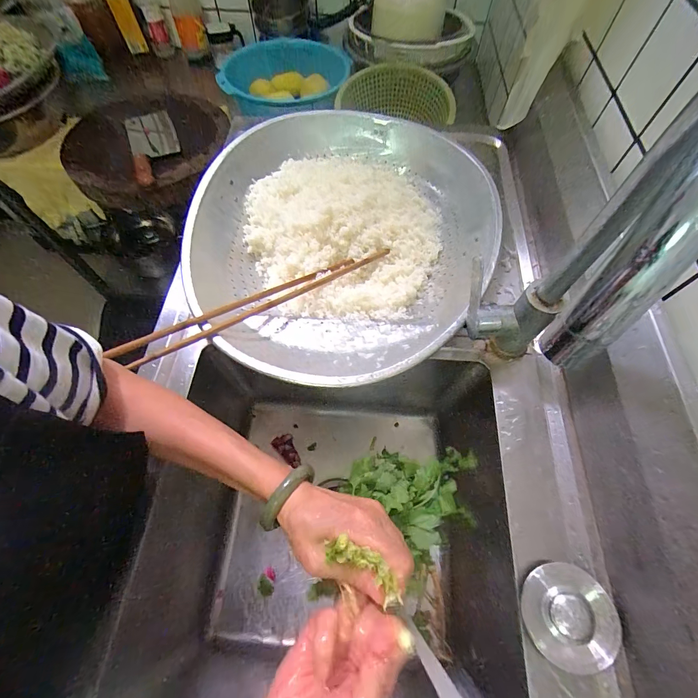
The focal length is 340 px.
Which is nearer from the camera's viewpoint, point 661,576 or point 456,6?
point 661,576

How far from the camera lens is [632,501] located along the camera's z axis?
314 mm

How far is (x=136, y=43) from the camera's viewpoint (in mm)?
1027

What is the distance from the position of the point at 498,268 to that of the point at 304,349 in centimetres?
34.1

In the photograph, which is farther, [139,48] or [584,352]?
[139,48]

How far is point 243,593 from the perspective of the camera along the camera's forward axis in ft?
1.829

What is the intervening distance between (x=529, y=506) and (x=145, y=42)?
152.1 cm

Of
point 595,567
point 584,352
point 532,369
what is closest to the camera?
point 584,352

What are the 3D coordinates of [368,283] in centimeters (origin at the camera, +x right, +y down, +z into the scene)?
(3.1, -10.6, 54.5)

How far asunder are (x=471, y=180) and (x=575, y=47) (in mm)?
229

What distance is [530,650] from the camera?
32.5 cm

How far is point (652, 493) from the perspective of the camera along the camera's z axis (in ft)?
0.978

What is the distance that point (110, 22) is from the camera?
994mm

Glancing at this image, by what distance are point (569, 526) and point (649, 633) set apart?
0.318 feet

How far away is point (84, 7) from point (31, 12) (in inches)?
6.49

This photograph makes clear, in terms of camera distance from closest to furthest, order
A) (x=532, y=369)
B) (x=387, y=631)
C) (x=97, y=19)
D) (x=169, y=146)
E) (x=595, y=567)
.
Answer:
1. (x=387, y=631)
2. (x=595, y=567)
3. (x=532, y=369)
4. (x=169, y=146)
5. (x=97, y=19)

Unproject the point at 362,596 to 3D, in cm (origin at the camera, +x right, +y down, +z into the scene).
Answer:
(1.1, 18.7, 25.6)

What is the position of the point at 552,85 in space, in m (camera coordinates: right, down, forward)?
(0.339, -0.439, 0.565)

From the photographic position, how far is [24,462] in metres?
0.219

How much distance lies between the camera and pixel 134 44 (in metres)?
1.031

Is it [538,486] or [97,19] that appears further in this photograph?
[97,19]

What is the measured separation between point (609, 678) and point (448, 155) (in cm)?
73.1

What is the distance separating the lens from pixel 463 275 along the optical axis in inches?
20.70
